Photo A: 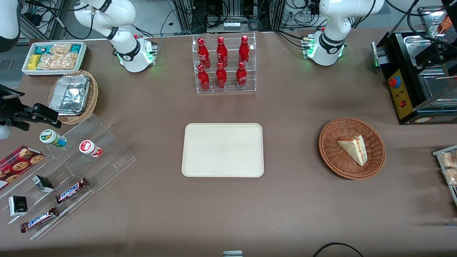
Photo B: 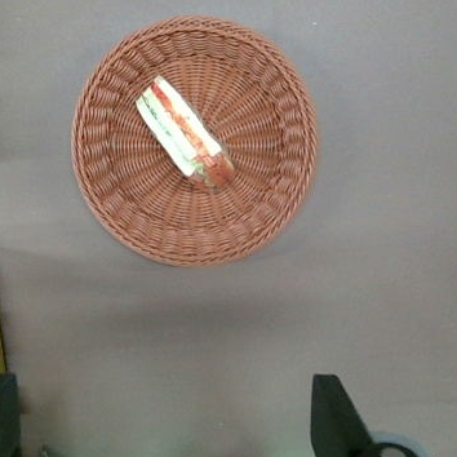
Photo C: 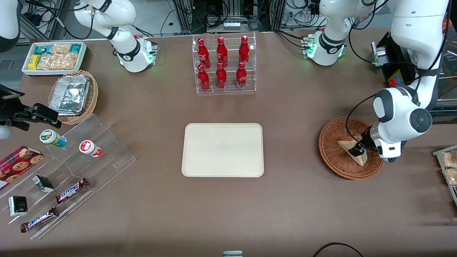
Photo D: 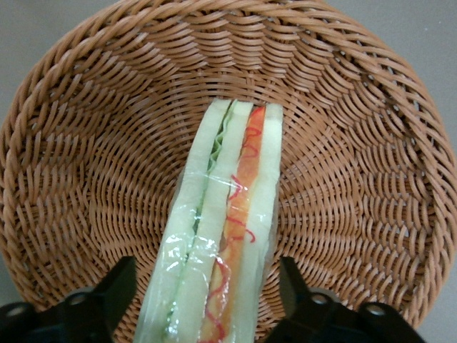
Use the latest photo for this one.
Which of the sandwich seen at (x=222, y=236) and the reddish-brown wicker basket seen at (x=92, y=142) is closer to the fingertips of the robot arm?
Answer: The sandwich
